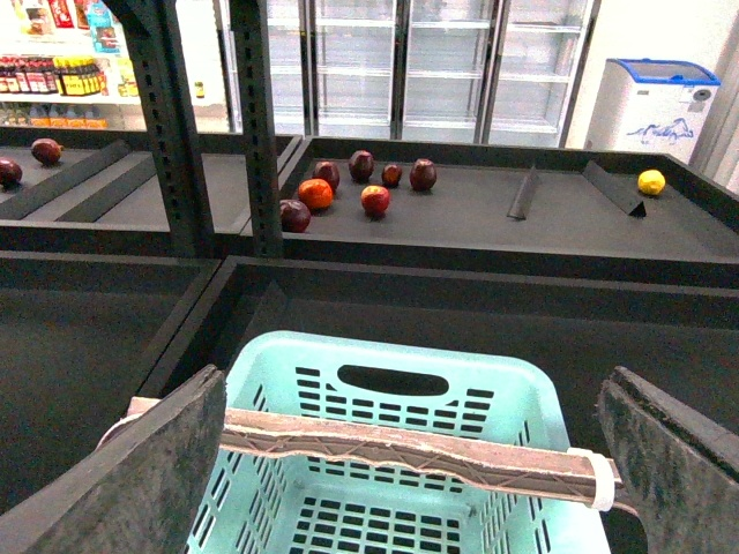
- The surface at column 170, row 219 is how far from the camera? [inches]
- 32.4 in.
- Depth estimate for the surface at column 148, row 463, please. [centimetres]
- 7.1 cm.
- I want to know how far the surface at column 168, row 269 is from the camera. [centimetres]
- 83.8 cm.
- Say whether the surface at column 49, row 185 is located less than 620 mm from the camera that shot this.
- No.
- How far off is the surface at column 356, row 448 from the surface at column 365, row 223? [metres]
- 0.948 m.
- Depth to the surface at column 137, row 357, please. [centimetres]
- 71.4 cm.
